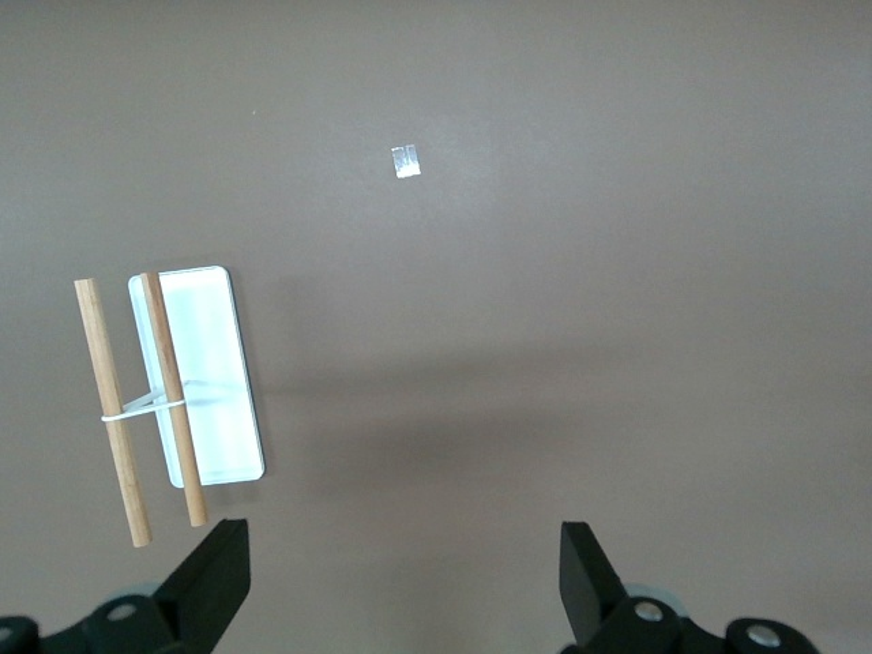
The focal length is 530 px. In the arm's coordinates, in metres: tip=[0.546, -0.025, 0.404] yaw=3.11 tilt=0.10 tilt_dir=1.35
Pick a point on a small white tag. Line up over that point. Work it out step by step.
Small white tag: at (406, 161)
Spot straight below the gripper: (437, 320)
Offset right in the image ≈ -0.029 m
Offset up in the image ≈ 0.164 m
Image right, in the arm's axes = (cos(yaw), sin(yaw)) = (cos(3.11), sin(3.11)) = (-1.000, 0.032)
Image up, in the arm's axes = (-sin(yaw), cos(yaw)) = (-0.032, -1.000)
Move = offset right · image right + offset up · image up = -0.029 · (-1.000, 0.032) + 0.164 · (-0.032, -1.000) = (0.024, -0.165) m
Target = tip + move = (0.546, -0.025) + (0.024, -0.165) = (0.570, -0.190) m
Length of the move = √(0.024² + (-0.165)²) = 0.167 m
Lined up already (within 0.02 m)? 0.167 ≥ 0.02, so no
